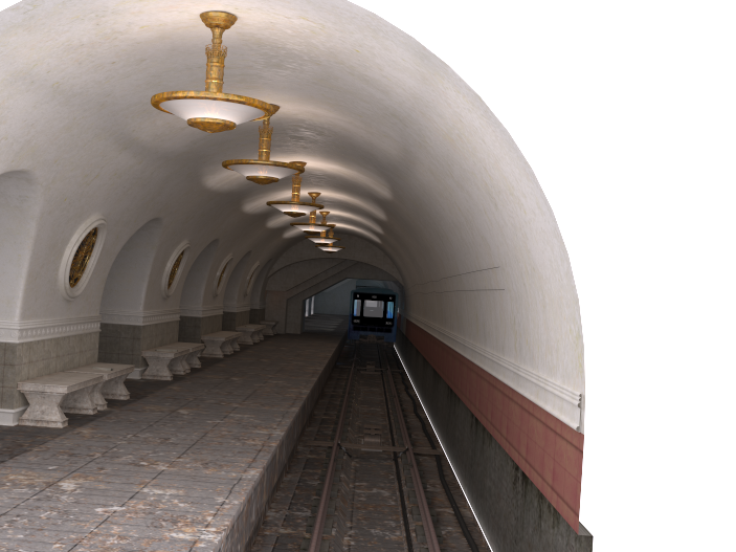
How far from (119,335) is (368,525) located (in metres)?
6.93

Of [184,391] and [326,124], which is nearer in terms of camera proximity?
[326,124]

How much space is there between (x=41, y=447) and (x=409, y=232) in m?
10.7

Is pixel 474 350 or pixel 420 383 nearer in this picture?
pixel 474 350

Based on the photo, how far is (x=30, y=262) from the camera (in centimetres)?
1070

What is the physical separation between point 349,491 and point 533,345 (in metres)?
6.34

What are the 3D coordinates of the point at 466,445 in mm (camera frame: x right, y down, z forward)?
(1472, 2546, 14031)

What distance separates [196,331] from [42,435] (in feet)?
41.0

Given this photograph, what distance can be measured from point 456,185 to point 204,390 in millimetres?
7488

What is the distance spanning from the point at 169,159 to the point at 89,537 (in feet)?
24.3

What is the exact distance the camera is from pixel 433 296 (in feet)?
66.9

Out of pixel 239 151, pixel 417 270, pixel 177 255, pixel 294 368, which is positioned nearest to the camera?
pixel 239 151

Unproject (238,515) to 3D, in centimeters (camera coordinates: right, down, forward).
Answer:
(-106, 196, 752)

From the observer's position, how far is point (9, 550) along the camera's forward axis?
19.3ft

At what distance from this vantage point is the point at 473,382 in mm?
12775

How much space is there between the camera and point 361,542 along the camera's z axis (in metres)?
11.1

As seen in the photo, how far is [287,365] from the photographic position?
72.1 feet

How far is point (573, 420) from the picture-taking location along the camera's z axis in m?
6.61

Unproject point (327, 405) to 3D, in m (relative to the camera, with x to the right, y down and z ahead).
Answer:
(-1.01, 3.21, 22.94)

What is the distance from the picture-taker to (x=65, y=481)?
8003mm

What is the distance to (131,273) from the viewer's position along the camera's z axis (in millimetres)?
16642

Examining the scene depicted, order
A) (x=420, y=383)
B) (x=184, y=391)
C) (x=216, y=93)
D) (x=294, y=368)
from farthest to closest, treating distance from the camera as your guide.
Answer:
(x=420, y=383) → (x=294, y=368) → (x=184, y=391) → (x=216, y=93)

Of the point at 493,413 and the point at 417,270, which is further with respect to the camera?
the point at 417,270
